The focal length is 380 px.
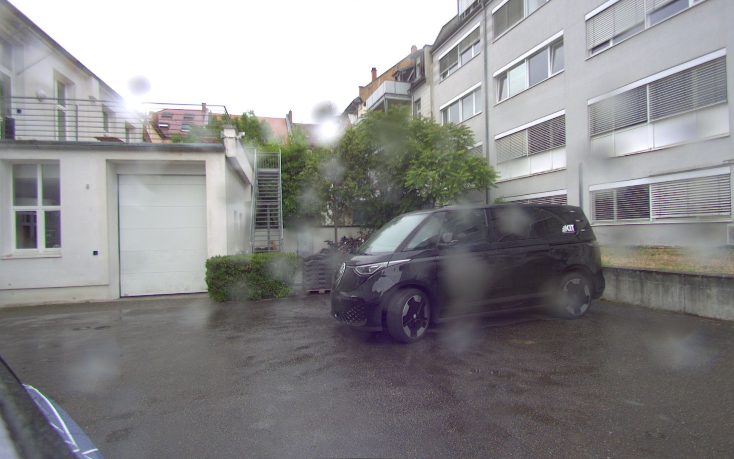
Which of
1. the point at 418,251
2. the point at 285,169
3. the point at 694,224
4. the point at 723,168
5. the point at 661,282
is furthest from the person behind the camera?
the point at 285,169

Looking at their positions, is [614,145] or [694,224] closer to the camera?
[694,224]

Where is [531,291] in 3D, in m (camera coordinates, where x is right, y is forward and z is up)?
(2.62, 5.86, -0.94)

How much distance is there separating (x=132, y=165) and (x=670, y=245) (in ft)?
51.6

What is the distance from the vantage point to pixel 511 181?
17.9 m

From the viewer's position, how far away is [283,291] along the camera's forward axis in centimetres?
902

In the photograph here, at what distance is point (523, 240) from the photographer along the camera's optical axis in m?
5.88

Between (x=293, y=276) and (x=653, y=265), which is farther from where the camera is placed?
(x=293, y=276)

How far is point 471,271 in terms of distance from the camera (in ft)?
18.0

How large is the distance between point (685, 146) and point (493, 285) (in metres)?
9.68

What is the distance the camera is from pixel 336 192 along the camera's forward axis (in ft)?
57.6

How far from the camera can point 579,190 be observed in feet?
47.2

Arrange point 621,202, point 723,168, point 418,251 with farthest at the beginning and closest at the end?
1. point 621,202
2. point 723,168
3. point 418,251

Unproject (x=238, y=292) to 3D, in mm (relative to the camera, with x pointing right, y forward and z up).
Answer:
(-2776, 8624, -1405)

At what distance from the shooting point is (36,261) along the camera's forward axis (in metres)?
9.56

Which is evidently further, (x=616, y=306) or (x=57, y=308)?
(x=57, y=308)

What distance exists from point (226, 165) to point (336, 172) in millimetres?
7709

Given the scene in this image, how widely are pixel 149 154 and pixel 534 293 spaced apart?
9775 millimetres

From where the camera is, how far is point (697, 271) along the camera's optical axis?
616 centimetres

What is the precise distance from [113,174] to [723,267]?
13634 mm

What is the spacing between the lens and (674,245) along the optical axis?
11302mm

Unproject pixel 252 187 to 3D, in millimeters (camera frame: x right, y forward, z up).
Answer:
(-4989, 17418, 1783)

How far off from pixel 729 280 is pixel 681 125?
7827 mm
